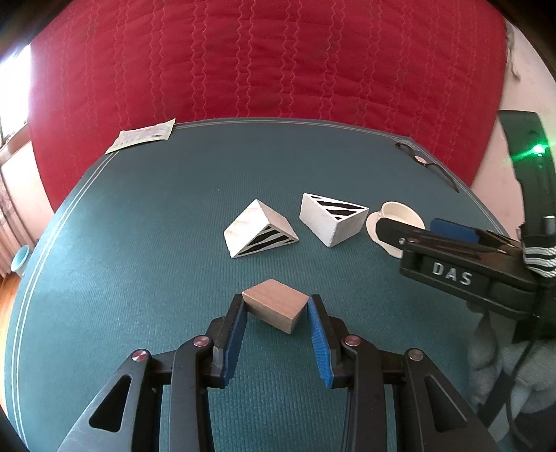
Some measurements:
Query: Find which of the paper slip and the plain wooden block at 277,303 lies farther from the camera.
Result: paper slip
